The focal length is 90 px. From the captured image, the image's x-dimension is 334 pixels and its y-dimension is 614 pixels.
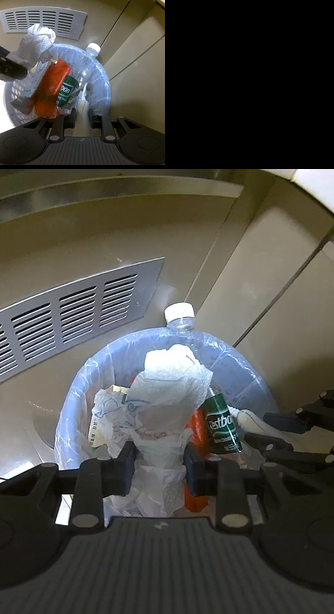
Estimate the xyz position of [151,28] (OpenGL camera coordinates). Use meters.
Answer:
(0.115, 0.093, -0.108)

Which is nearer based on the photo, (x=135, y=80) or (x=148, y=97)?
(x=148, y=97)

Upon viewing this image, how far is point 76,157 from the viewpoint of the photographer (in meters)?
0.039

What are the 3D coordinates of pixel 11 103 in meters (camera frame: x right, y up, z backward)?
(-0.124, -0.035, -0.129)

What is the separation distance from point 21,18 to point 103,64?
26.4 cm

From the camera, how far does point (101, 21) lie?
0.518 ft

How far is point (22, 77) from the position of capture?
9.7cm

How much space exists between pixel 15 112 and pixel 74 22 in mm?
222

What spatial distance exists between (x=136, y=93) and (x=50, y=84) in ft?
0.488

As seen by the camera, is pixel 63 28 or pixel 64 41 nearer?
pixel 63 28

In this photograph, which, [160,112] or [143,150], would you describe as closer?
[143,150]

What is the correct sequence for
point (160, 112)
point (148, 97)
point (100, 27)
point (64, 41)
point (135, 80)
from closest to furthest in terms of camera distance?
point (160, 112) → point (148, 97) → point (135, 80) → point (100, 27) → point (64, 41)

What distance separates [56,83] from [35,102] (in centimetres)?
5.7

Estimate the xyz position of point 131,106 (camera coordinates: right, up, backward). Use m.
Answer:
(0.079, -0.038, -0.135)

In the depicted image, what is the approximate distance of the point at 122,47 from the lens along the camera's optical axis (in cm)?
19.9

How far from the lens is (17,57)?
0.313 ft

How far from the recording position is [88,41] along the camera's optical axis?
214mm

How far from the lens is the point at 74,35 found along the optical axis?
0.664 feet

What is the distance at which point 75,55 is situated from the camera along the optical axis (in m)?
0.233

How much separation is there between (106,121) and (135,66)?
116 millimetres

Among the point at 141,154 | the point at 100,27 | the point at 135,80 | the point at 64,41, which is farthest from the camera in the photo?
the point at 64,41

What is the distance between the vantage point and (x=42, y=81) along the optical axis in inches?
6.91

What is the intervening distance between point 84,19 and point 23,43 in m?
0.126
